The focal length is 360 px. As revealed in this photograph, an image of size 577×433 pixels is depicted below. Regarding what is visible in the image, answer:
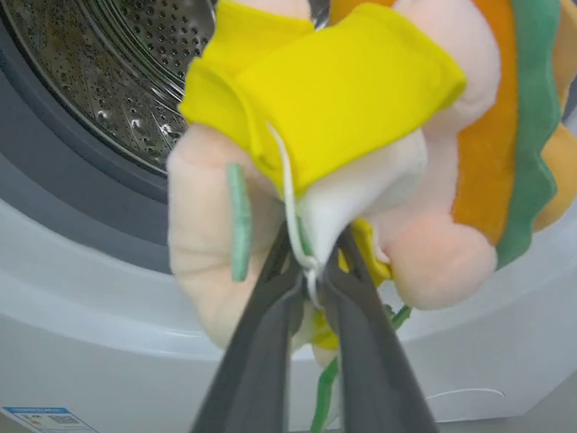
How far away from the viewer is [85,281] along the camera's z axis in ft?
0.908

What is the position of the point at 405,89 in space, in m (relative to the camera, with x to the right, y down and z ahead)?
(0.028, -0.031, 0.084)

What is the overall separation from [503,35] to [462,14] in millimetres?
14

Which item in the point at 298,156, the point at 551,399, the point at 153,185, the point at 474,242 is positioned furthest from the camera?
the point at 551,399

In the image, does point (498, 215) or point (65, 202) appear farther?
point (65, 202)

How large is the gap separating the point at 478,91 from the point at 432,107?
2.1 cm

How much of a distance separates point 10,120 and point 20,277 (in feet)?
0.377

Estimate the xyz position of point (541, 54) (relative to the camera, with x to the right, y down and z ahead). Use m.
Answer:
(0.067, -0.043, 0.087)

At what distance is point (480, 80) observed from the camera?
0.091 metres

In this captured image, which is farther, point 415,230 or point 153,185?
point 153,185

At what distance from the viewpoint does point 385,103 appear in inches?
3.32

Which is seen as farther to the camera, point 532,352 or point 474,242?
point 532,352

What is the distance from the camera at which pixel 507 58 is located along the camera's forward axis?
9.1 centimetres

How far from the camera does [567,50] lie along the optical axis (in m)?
0.094

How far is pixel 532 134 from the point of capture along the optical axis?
98 millimetres

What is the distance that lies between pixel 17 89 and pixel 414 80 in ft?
0.853

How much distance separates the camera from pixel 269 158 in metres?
0.088

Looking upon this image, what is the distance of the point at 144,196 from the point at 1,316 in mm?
129

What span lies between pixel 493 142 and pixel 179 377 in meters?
0.330

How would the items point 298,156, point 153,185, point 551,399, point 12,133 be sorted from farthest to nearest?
point 551,399 → point 153,185 → point 12,133 → point 298,156

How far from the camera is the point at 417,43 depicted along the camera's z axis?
0.083 meters

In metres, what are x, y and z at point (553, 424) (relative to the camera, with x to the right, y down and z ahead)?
(0.361, 0.286, 0.454)

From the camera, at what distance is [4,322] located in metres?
0.277
